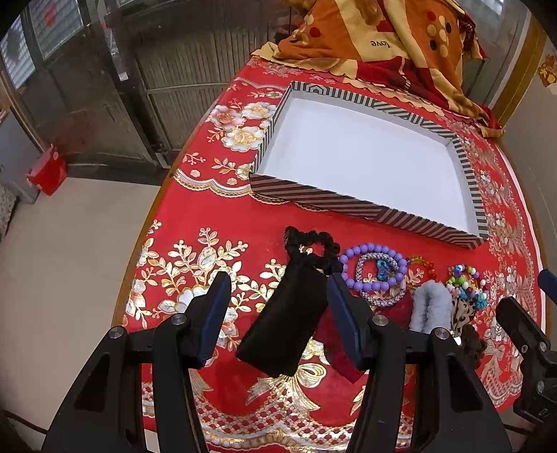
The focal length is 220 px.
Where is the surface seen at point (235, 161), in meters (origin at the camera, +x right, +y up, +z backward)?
(-0.058, 0.086, -0.281)

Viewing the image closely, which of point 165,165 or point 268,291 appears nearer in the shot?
point 268,291

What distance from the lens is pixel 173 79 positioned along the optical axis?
2.466 ft

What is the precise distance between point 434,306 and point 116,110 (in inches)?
53.40

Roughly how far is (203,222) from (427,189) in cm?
31.3

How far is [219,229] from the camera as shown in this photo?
0.238 m

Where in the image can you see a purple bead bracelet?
[374, 271]

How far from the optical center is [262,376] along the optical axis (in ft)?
0.565

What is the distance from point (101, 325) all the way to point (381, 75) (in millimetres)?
1647

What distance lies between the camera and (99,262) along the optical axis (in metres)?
1.033

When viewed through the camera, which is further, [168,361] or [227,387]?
[227,387]

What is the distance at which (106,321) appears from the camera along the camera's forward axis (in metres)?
0.888

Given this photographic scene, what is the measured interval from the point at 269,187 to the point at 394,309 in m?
0.183

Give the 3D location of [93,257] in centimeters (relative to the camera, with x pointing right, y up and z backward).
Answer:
(-118.7, -19.9, -104.2)

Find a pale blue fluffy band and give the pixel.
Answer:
(431, 309)

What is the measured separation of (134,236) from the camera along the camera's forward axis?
112.1 cm

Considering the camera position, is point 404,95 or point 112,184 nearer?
point 404,95

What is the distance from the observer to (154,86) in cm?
78.1

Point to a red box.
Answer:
(48, 171)

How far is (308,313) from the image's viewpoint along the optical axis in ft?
0.564
